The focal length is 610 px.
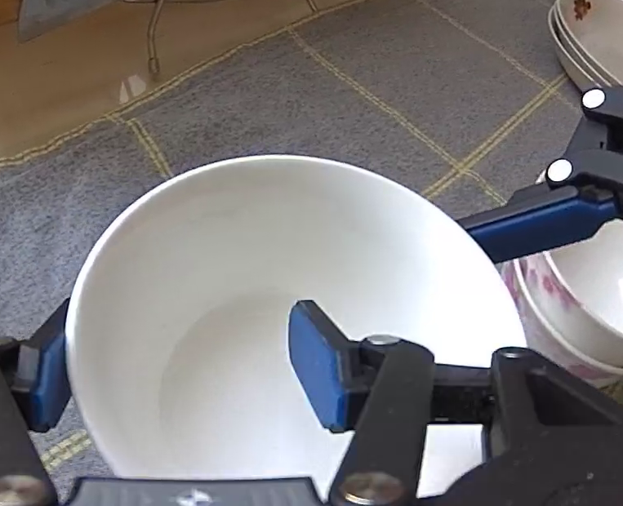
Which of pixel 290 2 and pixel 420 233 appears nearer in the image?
pixel 420 233

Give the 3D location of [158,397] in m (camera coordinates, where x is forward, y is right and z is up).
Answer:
(0.149, -0.037, -0.037)

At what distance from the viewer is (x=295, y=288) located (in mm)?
184

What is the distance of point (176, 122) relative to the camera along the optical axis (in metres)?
0.329

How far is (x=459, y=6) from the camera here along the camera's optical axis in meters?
0.499

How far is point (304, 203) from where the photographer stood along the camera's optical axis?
177 mm

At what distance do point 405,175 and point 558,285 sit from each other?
0.137m

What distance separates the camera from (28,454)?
0.065m

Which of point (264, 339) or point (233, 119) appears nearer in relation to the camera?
point (264, 339)

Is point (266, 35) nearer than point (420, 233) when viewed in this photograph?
No

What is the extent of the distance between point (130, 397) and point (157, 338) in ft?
0.076

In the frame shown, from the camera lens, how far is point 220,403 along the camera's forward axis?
160 millimetres

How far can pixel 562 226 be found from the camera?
0.516 ft

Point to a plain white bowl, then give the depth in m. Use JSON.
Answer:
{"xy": [282, 256], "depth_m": 0.181}

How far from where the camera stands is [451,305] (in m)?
0.168

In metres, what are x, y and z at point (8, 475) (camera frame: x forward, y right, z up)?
(0.060, -0.033, -0.026)

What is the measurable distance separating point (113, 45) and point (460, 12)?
30.1cm

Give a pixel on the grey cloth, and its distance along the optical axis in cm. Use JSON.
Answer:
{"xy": [363, 77], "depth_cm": 40.3}

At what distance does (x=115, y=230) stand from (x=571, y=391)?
0.337 feet
